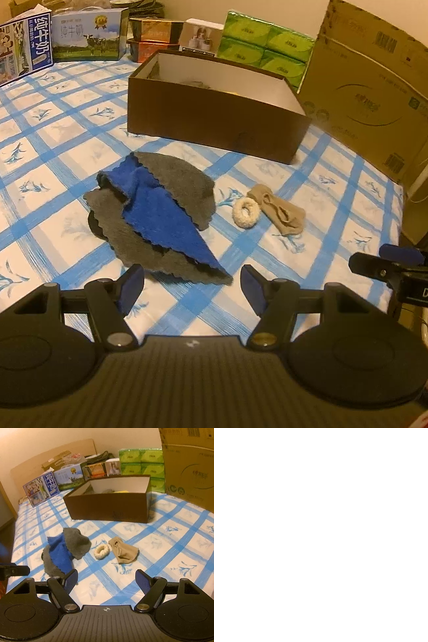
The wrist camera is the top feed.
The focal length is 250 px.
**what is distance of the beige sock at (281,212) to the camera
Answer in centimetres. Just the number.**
37.7

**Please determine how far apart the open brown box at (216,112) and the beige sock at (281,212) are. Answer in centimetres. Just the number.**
20.5

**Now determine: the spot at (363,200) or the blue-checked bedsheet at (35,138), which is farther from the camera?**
spot at (363,200)

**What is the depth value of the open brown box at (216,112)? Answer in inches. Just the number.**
16.1

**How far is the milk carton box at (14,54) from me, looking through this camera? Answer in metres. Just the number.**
0.470

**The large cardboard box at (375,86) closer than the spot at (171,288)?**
no

